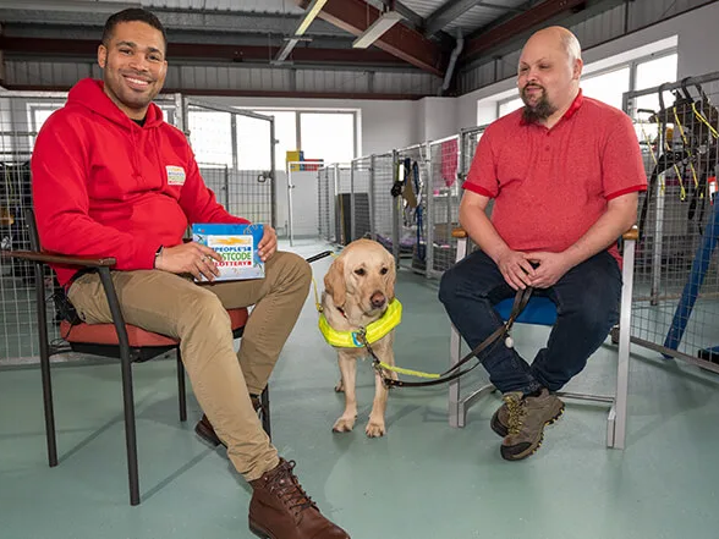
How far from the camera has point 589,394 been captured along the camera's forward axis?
2.79 m

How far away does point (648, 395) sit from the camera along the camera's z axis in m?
2.86

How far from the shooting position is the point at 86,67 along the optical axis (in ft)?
41.2

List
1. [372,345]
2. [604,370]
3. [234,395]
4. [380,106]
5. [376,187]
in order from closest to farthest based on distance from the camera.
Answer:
[234,395] < [372,345] < [604,370] < [376,187] < [380,106]

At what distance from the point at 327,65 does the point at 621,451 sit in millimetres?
12558

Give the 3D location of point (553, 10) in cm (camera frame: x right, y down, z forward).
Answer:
(326, -436, 971)

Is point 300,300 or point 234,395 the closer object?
point 234,395

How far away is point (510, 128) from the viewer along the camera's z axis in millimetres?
2364

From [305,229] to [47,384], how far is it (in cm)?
1149

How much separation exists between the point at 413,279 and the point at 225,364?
547 cm

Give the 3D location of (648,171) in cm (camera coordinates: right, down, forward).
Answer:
(252, -85, 503)

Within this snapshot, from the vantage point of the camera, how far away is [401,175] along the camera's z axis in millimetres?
7405

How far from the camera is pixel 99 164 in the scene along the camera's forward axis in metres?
1.91

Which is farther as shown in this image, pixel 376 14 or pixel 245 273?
pixel 376 14

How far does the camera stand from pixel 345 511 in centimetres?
182

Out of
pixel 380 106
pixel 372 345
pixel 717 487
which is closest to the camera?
pixel 717 487

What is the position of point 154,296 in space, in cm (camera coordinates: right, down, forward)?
(-63, 8, 176)

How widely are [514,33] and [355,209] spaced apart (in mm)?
4528

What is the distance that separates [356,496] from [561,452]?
85cm

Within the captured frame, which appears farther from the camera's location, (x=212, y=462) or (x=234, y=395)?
(x=212, y=462)

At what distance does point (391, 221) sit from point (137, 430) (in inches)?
257

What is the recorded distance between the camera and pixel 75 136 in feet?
6.08

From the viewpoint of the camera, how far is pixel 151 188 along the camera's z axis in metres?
2.09
